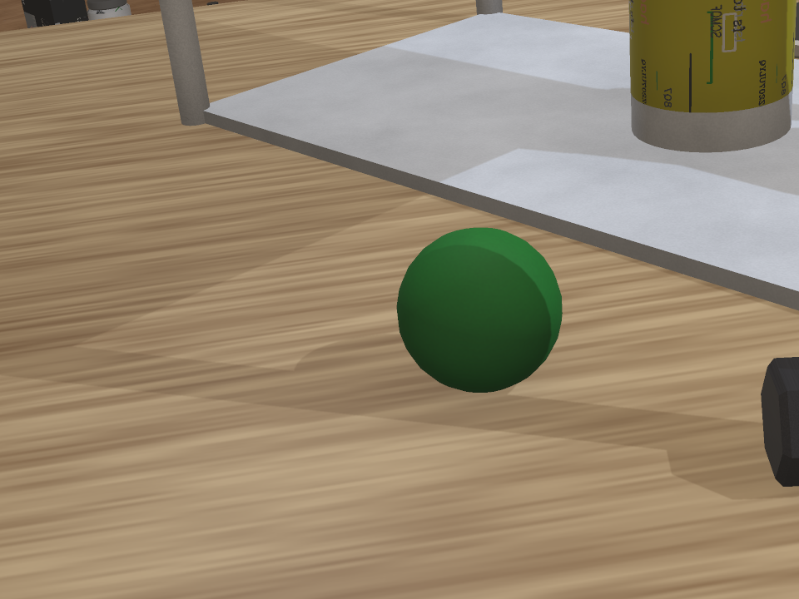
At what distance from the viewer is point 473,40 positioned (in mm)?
623

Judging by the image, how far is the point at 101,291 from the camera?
1.354 feet

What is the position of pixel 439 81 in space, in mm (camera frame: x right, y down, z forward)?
(18, -98, 567)

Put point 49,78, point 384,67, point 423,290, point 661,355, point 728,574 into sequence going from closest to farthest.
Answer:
1. point 728,574
2. point 423,290
3. point 661,355
4. point 384,67
5. point 49,78

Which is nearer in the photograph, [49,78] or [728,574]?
[728,574]

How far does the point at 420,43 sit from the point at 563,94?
12.0 centimetres

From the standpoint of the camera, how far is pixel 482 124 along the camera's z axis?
507 millimetres

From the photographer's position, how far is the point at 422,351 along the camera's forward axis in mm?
315

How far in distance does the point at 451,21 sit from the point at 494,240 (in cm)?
39.7

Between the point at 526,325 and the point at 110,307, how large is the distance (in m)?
0.154

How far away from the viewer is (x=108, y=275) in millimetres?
424

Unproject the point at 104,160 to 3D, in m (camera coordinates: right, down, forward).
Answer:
(-0.125, -0.059, 0.533)

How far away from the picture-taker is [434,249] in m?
0.317

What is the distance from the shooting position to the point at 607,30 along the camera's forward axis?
0.615 metres

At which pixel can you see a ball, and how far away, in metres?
[479, 309], 0.305 metres

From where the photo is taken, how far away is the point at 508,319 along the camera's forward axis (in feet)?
1.004

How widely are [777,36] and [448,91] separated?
0.515ft
